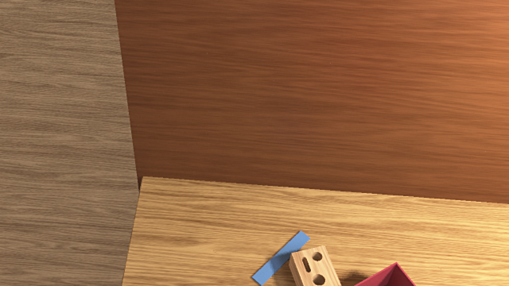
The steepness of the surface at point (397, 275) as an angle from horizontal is 90 deg.
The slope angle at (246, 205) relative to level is 0 deg.
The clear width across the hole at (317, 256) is 0.018 m.
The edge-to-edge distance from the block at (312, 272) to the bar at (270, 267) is 0.006 m.
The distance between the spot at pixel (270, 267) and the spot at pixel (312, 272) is 0.079 m.
